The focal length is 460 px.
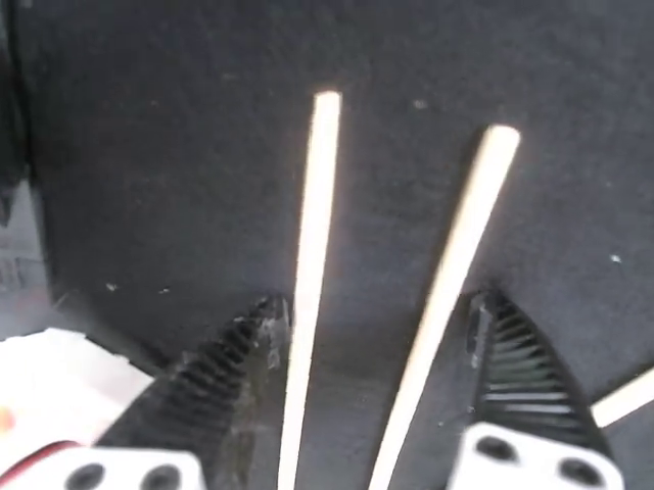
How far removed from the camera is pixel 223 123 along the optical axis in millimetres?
103

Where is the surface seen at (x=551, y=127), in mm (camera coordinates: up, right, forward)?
(22, 46, 93)

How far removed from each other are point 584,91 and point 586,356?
0.241ft

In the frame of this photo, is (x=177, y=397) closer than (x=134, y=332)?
Yes

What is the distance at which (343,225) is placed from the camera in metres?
0.11

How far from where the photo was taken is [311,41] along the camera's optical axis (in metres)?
0.09

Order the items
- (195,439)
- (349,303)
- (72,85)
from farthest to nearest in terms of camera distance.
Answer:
(349,303) > (72,85) > (195,439)

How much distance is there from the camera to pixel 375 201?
10.8 cm

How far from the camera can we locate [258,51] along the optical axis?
0.308ft

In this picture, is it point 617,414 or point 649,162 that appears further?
point 617,414

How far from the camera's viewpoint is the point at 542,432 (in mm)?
77

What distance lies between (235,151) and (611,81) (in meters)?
0.08

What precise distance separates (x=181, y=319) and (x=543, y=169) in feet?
0.34

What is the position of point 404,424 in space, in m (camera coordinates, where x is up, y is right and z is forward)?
(-0.060, 0.027, 0.151)

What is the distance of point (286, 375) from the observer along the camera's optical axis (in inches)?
5.72

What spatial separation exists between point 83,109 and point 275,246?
0.06m

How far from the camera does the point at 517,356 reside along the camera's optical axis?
3.70 inches

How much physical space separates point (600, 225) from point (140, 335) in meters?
0.13

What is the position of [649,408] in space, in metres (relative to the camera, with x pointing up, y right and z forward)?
(-0.049, 0.095, 0.133)

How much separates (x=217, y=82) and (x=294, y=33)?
0.065ft

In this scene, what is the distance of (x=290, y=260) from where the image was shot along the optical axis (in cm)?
12.1

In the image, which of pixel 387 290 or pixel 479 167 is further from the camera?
pixel 387 290

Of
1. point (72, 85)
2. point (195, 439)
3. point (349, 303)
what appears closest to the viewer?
point (195, 439)
